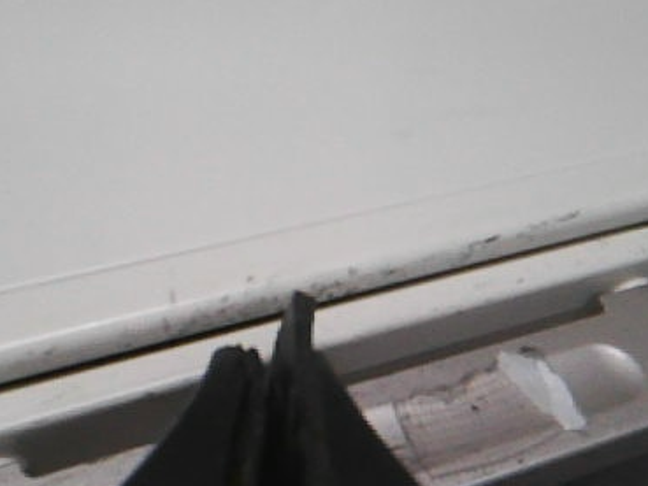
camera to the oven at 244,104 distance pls around 23.5 centimeters
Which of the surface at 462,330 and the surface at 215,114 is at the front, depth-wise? the surface at 462,330
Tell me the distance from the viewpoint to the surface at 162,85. around 24.1 centimeters
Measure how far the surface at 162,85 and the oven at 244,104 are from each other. around 2.5 centimeters
